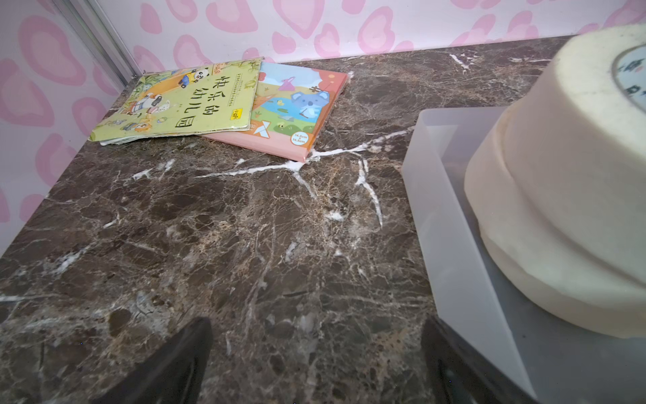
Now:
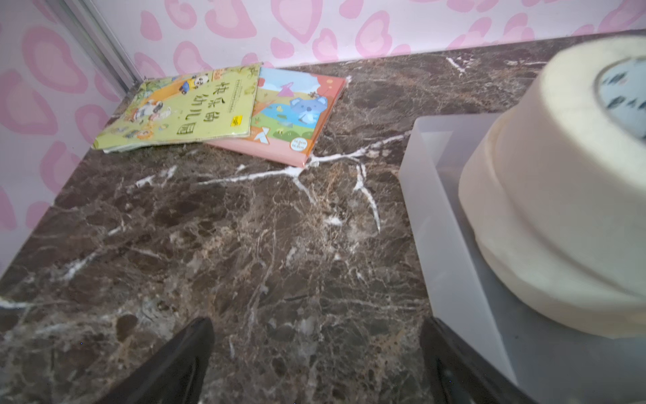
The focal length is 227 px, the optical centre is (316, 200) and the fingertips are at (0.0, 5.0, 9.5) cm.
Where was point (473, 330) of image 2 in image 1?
[479, 328]
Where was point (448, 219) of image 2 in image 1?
[455, 213]
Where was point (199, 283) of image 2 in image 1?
[195, 278]
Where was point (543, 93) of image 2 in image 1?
[558, 76]
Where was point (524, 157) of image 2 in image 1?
[538, 142]
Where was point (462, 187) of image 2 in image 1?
[468, 181]
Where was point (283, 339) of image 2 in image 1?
[282, 336]
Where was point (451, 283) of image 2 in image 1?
[458, 278]
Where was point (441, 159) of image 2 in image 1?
[446, 153]
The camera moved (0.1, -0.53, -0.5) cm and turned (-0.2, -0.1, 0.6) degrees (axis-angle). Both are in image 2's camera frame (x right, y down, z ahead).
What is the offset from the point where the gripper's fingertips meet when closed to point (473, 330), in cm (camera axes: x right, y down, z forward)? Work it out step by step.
In image 1: (479, 328)
Lens distortion: small
With the camera's turn undone = (479, 328) rotated by (0.2, 0.1, -0.6) degrees = (481, 325)
Shift in x = 481 − 473 = 8 px, too small to triangulate
Depth by eye ≈ 11.1 cm
Right of the camera ≈ 7.7 cm
Down from the camera ≈ 6.0 cm
From the fingertips = (right, down, depth) − fingertips = (7.7, 6.0, 11.1) − (0.0, 5.0, 9.5) = (7.7, 1.0, 1.6) cm
Between the fingers? no
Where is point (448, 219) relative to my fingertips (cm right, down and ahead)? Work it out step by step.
In image 1: (455, 213)
Lens distortion: small
With the camera's turn undone = (455, 213) rotated by (0.2, 0.1, -0.6) degrees = (456, 211)
Shift in x = 456 − 448 = 8 px, too small to triangulate
Depth by eye ≈ 13.0 cm
Right of the camera = (x − centre x) × depth ÷ focal length = (448 − 316) × 13.0 ÷ 227 = 7.6 cm
Down from the camera = (y − centre y) × depth ÷ focal length = (219 − 200) × 13.0 ÷ 227 = 1.1 cm
From the fingertips = (right, down, depth) − fingertips = (7.6, 1.1, 13.0) − (0.0, 5.0, 9.5) = (7.6, -3.9, 3.5) cm
Between the fingers? no
